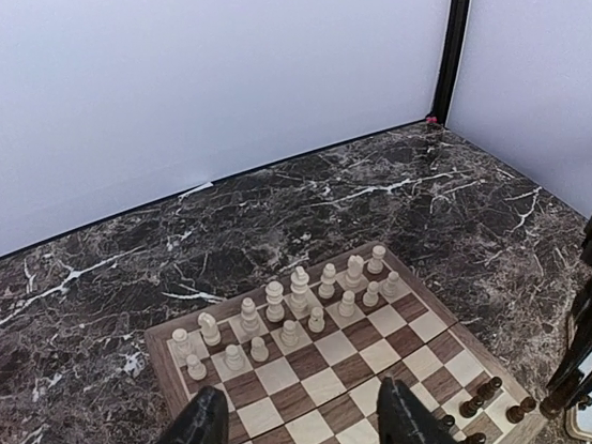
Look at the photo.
how far left-right is the dark pawn near x=469, y=408 relative to the hand
In centimeters, please. Number only. Count left as positive.
-14.5
Still short of the dark pawn near x=469, y=408 after the jaws advance 24 cm straight ahead?
No
Does the robot need to move its hand up or down, as its camera sees things, to point at the dark pawn near x=469, y=408?
down
Determine if the end effector, advanced 20 cm along its pointing direction, would still be short of the board near x=300, y=404.
No
by how far is the board near x=300, y=404 above or below the gripper axis in the wrist cam image
In centimeters, please. Number only. Positive means up.
-17.8
